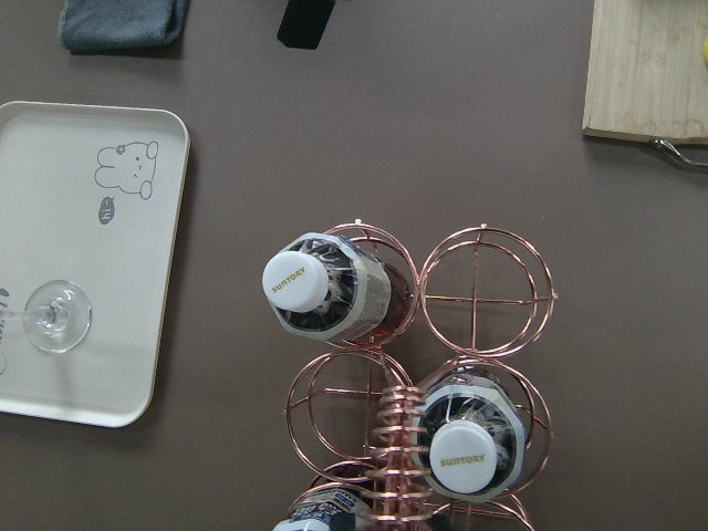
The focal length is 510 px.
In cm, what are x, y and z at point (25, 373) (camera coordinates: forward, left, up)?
(49.7, 31.8, -10.2)

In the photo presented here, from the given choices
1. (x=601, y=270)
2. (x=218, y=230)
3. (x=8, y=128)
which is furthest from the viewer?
(x=8, y=128)

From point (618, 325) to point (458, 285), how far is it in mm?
143

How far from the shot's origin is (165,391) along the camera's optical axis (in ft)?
1.587

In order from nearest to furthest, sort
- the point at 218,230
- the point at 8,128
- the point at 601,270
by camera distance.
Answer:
the point at 601,270, the point at 218,230, the point at 8,128

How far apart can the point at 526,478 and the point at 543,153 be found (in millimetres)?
292

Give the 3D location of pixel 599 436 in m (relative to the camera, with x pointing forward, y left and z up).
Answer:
(0.443, -0.211, -0.145)

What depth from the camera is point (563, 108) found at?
48.1 cm

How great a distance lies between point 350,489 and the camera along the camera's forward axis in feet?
1.137

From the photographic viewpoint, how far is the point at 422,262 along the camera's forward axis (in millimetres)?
476

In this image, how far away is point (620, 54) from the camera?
18.58 inches

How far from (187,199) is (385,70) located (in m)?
0.231

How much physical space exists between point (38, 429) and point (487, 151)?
0.503 m

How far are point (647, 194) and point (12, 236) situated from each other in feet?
2.005

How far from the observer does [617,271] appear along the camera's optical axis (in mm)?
458

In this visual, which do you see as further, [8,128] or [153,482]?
[8,128]

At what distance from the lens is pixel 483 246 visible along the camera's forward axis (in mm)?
473

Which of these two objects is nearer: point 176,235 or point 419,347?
point 419,347

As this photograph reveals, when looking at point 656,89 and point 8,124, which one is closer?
point 656,89

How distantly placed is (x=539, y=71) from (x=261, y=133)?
0.273m

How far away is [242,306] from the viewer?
48.7 cm

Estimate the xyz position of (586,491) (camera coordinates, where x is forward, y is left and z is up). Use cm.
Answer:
(43.9, -19.8, -19.1)

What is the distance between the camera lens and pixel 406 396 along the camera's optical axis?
0.324 meters
